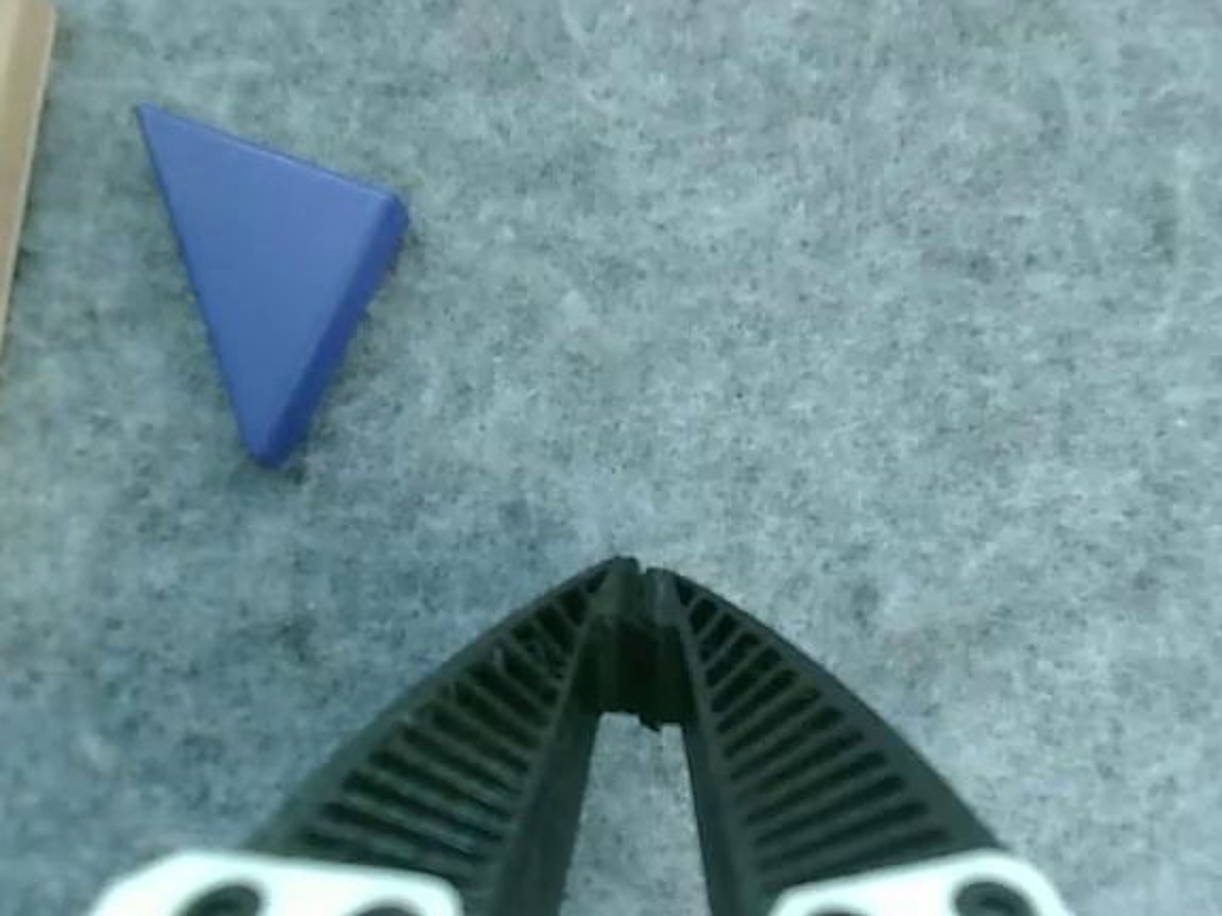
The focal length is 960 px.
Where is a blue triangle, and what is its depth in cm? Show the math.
Location: (285, 241)
Edge pixels: (193, 290), (406, 221)
Size in the image = √((406 - 193)² + (290 - 221)²) = 224 px
Actual size ≈ 3.3 cm
Distance = focal length · actual size / size in the image = 960 · 3.3 / 224 = 14.1 cm
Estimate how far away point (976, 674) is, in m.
0.140
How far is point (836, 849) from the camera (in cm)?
8.3
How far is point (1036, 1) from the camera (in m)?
0.165
